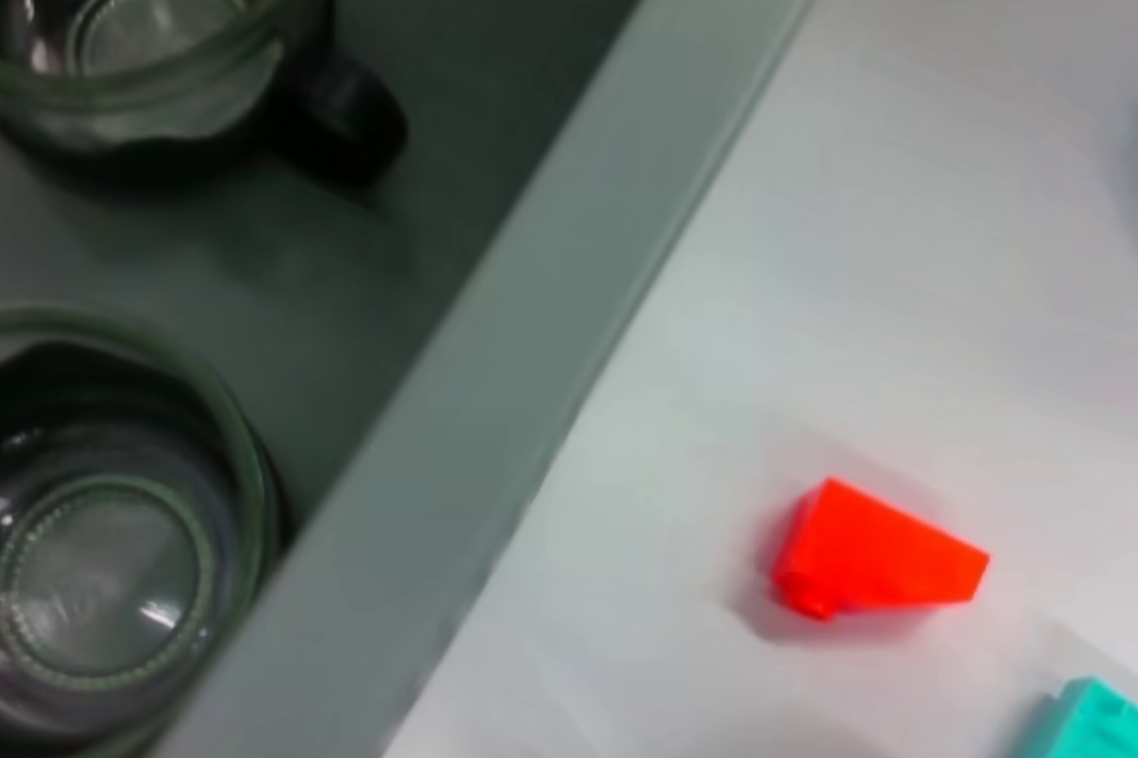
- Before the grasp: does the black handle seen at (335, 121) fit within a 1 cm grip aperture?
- No
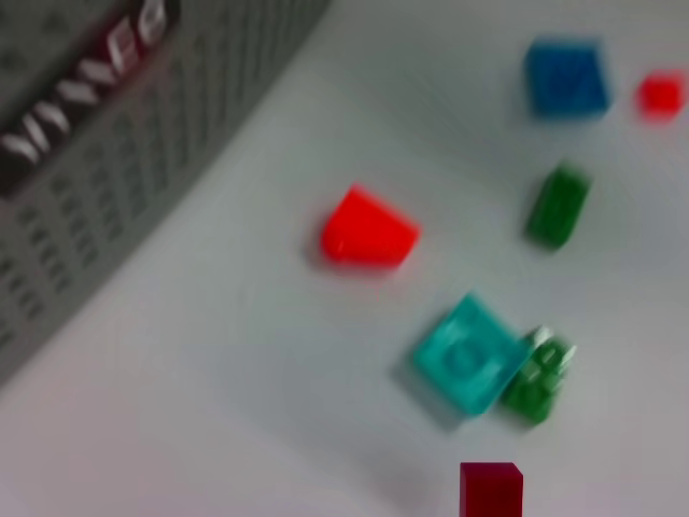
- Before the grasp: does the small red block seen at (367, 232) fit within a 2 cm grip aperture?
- No
